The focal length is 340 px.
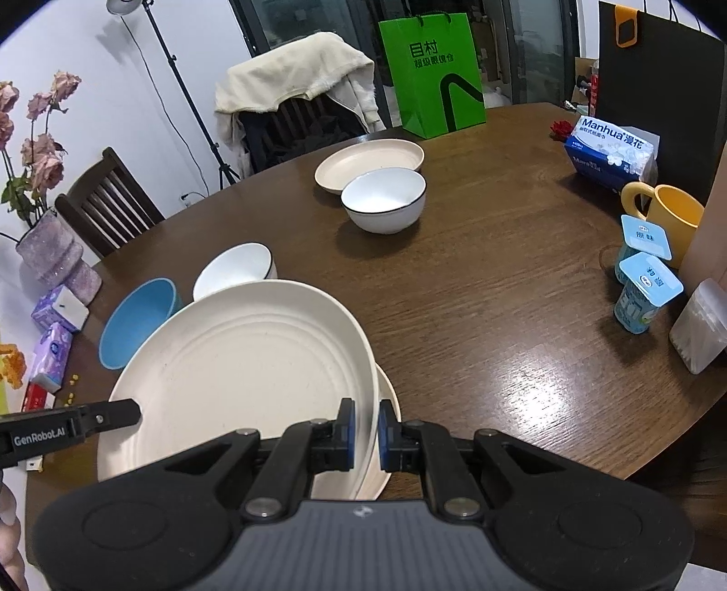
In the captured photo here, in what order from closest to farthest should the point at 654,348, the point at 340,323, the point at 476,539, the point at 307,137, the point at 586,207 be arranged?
the point at 476,539 → the point at 340,323 → the point at 654,348 → the point at 586,207 → the point at 307,137

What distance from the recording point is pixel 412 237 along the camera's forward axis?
0.456m

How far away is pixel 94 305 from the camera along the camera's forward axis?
0.607 meters

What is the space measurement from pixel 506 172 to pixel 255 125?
114.9 cm

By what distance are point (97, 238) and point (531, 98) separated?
3.040 m

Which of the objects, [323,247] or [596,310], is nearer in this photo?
[596,310]

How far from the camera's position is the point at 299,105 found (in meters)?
1.212

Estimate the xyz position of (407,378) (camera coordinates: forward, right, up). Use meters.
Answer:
(0.332, 0.042, -0.050)

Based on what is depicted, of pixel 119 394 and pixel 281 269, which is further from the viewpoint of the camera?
pixel 281 269

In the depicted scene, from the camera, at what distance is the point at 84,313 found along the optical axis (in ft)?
1.888

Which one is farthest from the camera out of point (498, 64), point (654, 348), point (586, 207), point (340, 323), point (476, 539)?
point (498, 64)

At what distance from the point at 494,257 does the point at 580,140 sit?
0.899 feet

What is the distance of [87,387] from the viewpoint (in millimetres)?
447

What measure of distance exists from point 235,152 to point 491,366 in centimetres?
144.9

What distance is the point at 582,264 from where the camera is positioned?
361mm

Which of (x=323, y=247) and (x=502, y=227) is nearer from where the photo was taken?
(x=502, y=227)

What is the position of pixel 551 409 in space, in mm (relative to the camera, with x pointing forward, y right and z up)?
(276, 175, -76)

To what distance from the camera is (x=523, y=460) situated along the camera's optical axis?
0.245 ft

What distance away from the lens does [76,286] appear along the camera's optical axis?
57.2cm

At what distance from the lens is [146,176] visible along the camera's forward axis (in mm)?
1219

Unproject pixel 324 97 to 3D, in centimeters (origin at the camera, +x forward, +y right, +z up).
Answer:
(121.4, -17.8, 100.0)

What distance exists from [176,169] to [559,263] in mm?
1890

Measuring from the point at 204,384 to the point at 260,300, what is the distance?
66 mm
